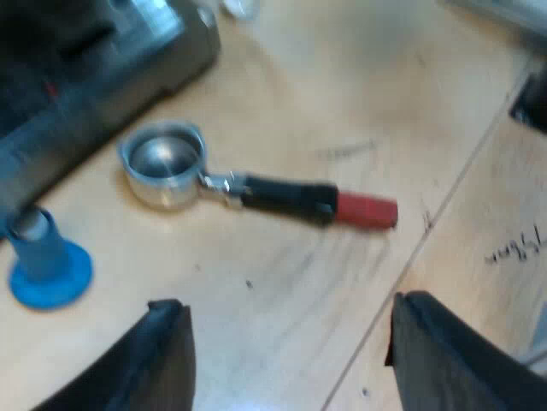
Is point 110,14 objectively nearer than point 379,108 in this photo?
Yes

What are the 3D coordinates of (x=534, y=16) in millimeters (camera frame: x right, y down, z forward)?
(280, -223, 575)

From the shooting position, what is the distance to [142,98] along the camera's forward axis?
41.1cm

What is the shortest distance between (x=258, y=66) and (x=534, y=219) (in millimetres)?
283

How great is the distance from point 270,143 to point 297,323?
0.17 metres

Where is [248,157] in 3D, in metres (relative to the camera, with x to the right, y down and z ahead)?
(-0.027, -0.051, 0.431)

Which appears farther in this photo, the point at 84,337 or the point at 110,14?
the point at 110,14

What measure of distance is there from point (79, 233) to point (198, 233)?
8.2 cm

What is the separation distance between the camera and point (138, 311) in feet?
1.12

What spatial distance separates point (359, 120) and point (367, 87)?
47 millimetres

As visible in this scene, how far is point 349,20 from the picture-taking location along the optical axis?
561mm

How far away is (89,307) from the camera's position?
33.6cm

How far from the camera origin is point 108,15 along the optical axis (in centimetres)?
42.1

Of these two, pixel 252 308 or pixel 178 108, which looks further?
pixel 178 108

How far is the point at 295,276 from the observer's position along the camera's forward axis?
373mm

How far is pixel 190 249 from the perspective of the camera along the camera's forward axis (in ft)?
1.22

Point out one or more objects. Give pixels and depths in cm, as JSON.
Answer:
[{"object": "table", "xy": [342, 86], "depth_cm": 50.0}, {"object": "holder", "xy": [264, 193], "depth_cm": 38.3}, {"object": "coffee machine", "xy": [102, 78], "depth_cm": 38.2}]

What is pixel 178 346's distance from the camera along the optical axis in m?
0.10
